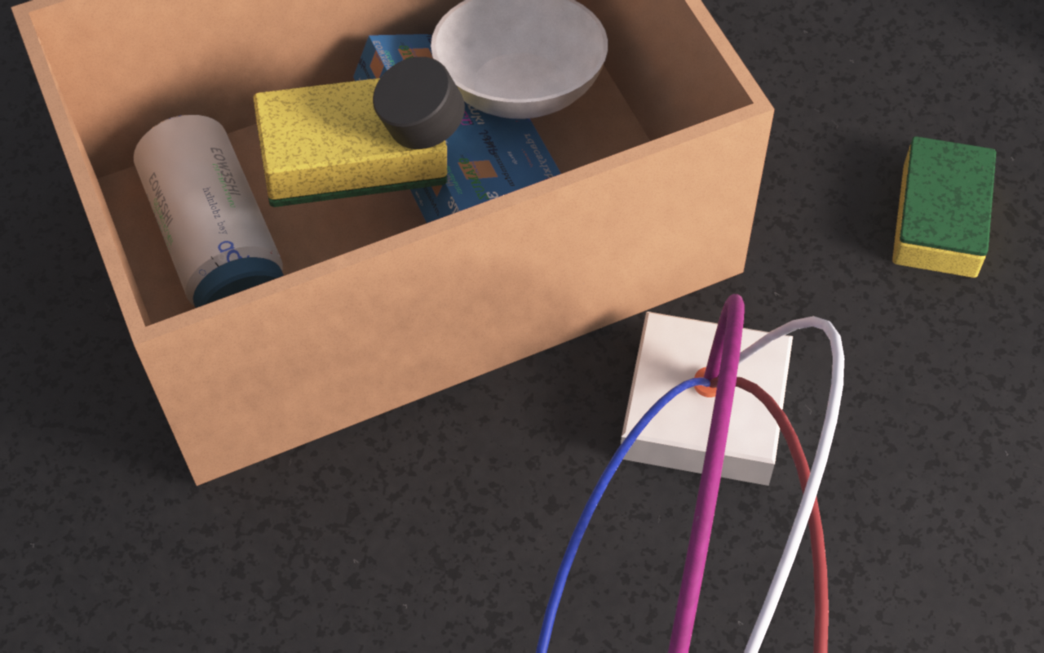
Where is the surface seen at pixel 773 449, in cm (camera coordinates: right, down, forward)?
(15.0, 7.3, 93.8)

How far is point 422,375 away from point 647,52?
264mm

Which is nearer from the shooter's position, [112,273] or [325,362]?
[112,273]

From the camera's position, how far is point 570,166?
3.569 ft

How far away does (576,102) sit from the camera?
1117mm

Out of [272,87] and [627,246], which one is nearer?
[627,246]

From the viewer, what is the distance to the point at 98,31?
98.1cm

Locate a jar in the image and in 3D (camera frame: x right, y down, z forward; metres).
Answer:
(205, 209), at (-0.200, -0.074, 0.995)

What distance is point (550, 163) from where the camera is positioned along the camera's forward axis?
1044 millimetres

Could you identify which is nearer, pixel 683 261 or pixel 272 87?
pixel 683 261

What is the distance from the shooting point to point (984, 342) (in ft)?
3.33

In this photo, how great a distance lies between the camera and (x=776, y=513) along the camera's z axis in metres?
0.95

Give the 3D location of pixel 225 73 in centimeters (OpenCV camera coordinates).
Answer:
(-20.0, -17.0, 105.8)

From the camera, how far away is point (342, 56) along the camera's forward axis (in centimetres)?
109.3

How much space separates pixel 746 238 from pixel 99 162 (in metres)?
0.44

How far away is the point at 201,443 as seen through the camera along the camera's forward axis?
0.93 metres

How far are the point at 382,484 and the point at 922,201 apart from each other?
398mm

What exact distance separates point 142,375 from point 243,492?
0.11 meters
